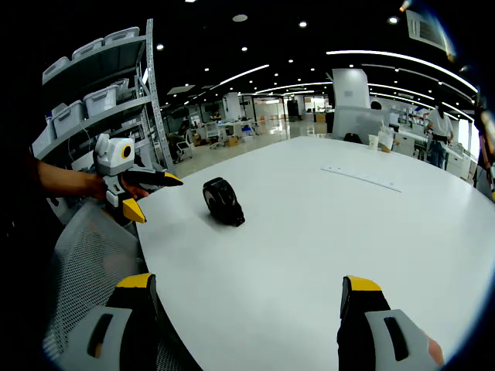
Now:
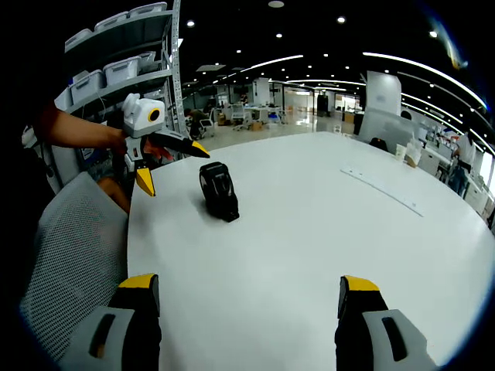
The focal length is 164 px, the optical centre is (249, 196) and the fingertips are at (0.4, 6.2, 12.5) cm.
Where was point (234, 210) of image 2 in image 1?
[240, 216]
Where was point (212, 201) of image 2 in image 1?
[220, 211]
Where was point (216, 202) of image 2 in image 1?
[224, 211]
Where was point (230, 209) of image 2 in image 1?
[236, 216]
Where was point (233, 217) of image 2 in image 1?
[240, 222]
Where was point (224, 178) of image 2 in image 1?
[228, 189]
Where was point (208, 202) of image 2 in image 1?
[214, 213]
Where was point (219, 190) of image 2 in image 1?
[225, 200]
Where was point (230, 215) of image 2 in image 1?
[237, 220]
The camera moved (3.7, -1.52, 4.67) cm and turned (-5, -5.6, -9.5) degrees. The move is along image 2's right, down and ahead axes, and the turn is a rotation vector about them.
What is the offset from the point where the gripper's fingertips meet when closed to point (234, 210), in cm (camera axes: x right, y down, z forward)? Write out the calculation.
In image 1: (240, 216)
Lens distortion: small
Without the rotation = (240, 216) rotated by (5, 5.6, 9.5) degrees = (254, 201)
Disparity in x = 254 - 234 = 20 px
Pixels from centre = 254 - 249 = 5 px
Depth = (focal length * move right - pixels from centre * move ahead) / disparity = (164 * 3.7 - 5 * 4.67) / 20 = (606.8 - 23.35) / 20 = 583.45 / 20 = 29.2 cm
Right of the camera = (x - centre x) * depth / focal length = (234 - 249) * 29.2 / 164 = -2.7 cm
Down from the camera = (y - centre y) * depth / focal length = (210 - 196) * 29.2 / 164 = 2.5 cm
From the fingertips = (right, down, depth) - fingertips = (-2.7, 2.5, 29.2) - (0.4, 6.2, 12.5) = (-3.1, -3.7, 16.7) cm
Would the fingertips close on that exact spot? no
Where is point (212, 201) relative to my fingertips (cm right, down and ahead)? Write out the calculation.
In image 1: (220, 211)
Lens distortion: small
Without the rotation = (220, 211) rotated by (5, 5.6, 9.5) degrees = (235, 193)
Disparity in x = 235 - 212 = 23 px
Pixels from centre = 235 - 249 = -14 px
Depth = (focal length * move right - pixels from centre * move ahead) / disparity = (164 * 3.7 - (-14) * 4.67) / 23 = (606.8 - (-65.38)) / 23 = 672.18 / 23 = 29.2 cm
Right of the camera = (x - centre x) * depth / focal length = (212 - 249) * 29.2 / 164 = -6.6 cm
Down from the camera = (y - centre y) * depth / focal length = (201 - 196) * 29.2 / 164 = 0.9 cm
From the fingertips = (right, down, depth) - fingertips = (-6.6, 0.9, 29.2) - (0.4, 6.2, 12.5) = (-7.0, -5.3, 16.7) cm
Would the fingertips close on that exact spot? no
